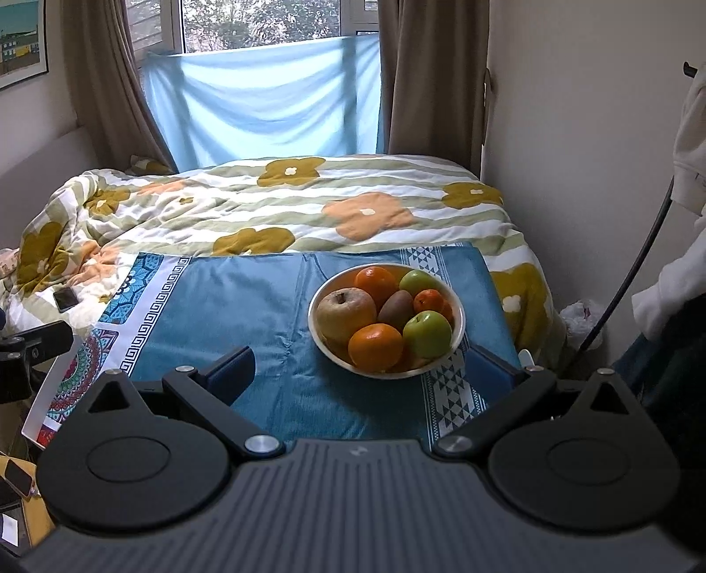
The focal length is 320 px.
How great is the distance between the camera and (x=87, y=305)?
0.73 meters

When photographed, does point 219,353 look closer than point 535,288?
Yes

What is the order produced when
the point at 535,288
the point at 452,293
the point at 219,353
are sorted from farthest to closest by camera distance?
1. the point at 535,288
2. the point at 452,293
3. the point at 219,353

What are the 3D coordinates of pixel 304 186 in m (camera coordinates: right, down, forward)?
(-0.204, -0.330, 1.249)

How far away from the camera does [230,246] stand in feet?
3.14

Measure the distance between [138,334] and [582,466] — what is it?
55.0cm

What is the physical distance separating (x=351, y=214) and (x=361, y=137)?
0.85m

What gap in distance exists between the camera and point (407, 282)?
0.45 m

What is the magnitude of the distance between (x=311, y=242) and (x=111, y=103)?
1.55m

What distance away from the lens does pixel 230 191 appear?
126.0cm

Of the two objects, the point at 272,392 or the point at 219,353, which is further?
the point at 219,353

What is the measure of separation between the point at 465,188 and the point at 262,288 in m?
0.94

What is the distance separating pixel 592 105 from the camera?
26.85 inches

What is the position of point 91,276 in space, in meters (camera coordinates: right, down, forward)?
(-0.902, 0.020, 0.852)

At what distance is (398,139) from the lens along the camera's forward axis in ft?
5.12

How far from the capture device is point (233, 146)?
1.67 meters

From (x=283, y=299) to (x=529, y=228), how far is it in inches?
41.98

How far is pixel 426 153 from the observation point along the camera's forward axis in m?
1.60

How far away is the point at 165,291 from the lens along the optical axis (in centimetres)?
50.9

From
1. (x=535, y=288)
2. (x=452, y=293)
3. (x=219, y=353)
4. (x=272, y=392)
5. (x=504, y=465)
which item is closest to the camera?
(x=504, y=465)

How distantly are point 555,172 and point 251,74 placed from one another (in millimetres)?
1493

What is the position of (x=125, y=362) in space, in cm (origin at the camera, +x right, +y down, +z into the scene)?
(-34.0, 13.6, 38.4)

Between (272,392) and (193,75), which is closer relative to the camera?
(272,392)
